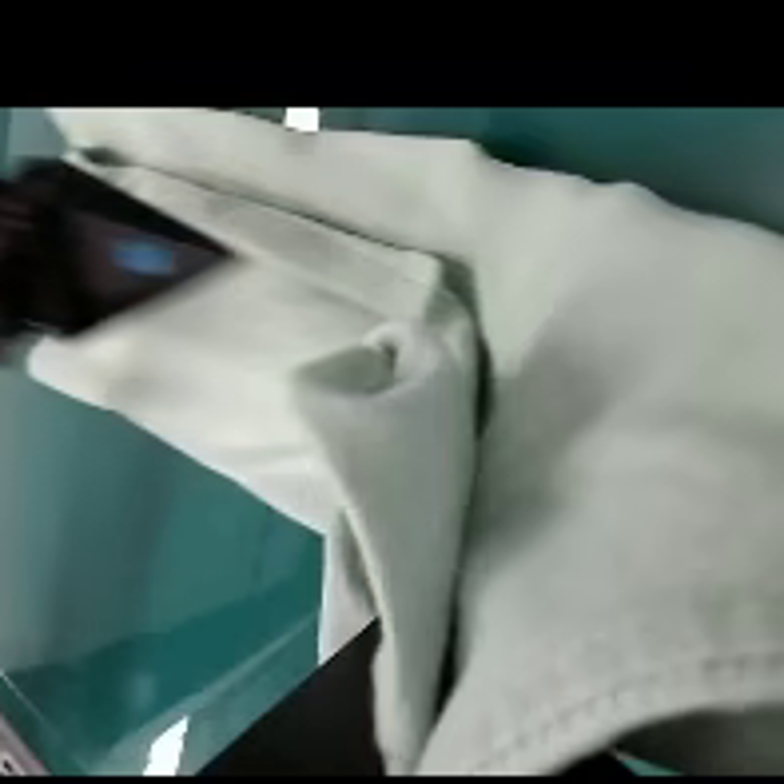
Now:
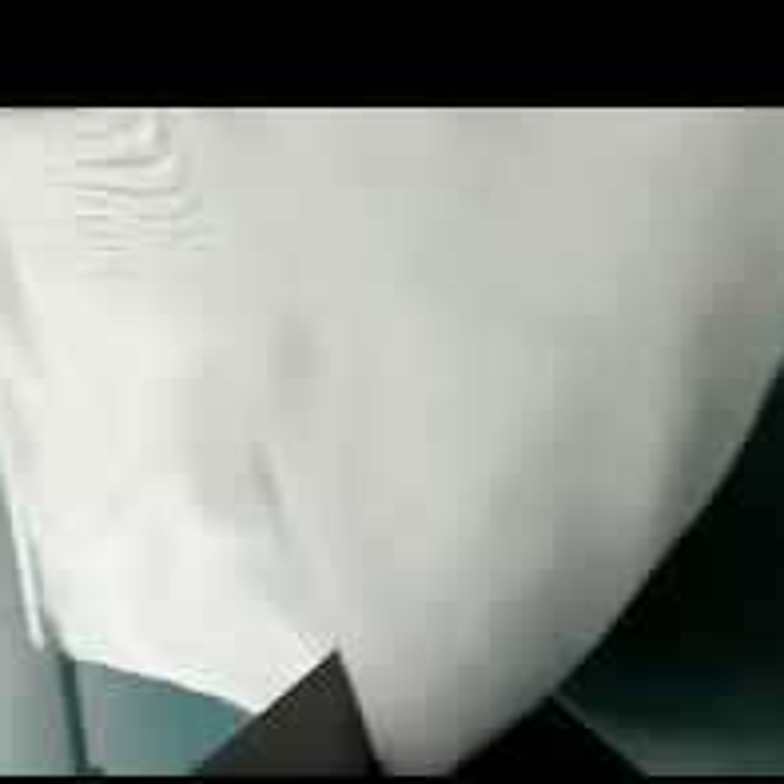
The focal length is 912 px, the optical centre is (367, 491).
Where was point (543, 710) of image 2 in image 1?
on the gripper
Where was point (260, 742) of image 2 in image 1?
on the gripper
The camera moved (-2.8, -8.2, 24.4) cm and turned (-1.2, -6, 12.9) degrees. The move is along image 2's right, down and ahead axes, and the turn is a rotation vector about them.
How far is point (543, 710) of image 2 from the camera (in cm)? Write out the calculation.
In image 1: it moves with the camera, so can't triangulate
Estimated depth ≈ 12.2 cm
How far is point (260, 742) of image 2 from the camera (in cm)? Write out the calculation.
In image 1: it moves with the camera, so can't triangulate
Estimated depth ≈ 11.4 cm
